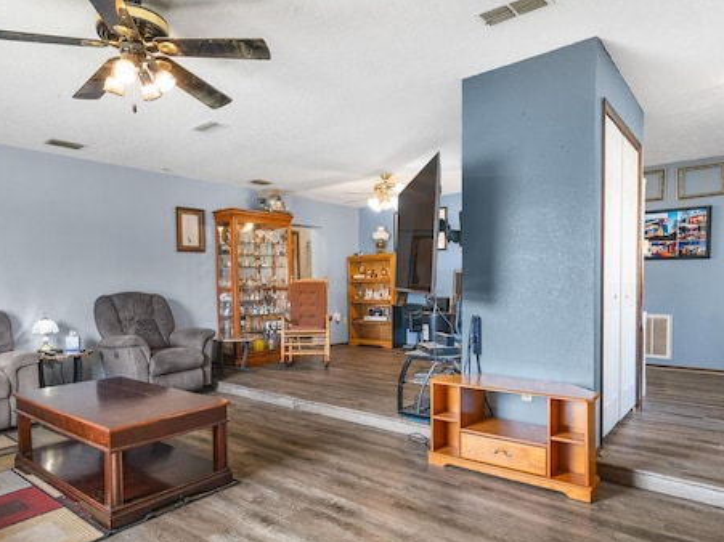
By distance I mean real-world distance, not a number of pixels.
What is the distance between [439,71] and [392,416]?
2545mm

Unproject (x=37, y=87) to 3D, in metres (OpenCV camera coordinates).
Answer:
(-2.27, -1.28, 3.23)

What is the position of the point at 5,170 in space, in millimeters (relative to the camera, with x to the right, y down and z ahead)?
(-3475, -977, 4483)

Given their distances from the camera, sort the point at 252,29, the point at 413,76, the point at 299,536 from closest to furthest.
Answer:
1. the point at 299,536
2. the point at 252,29
3. the point at 413,76

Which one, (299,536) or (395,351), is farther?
(395,351)

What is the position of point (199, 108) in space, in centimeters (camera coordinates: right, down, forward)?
(-130, -130, 375)

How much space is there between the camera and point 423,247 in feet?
10.4

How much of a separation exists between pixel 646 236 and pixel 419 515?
4884 millimetres

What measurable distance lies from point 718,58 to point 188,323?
5693 mm

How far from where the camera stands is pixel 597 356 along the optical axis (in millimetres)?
2905

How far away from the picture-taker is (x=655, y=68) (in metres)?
3.25

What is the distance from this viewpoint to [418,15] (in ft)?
8.28

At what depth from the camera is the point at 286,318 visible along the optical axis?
666 centimetres

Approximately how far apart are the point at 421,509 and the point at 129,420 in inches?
62.8

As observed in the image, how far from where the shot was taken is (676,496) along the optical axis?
2.59m

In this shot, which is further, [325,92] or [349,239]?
[349,239]

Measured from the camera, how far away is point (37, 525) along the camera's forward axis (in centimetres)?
227

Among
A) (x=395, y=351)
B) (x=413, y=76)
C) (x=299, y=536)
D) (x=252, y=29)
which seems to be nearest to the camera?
(x=299, y=536)

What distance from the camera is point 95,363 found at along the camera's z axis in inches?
198

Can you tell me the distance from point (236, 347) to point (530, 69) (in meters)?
4.68

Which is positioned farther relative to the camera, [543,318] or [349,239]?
[349,239]

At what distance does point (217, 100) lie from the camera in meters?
2.70

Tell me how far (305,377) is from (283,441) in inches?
72.6
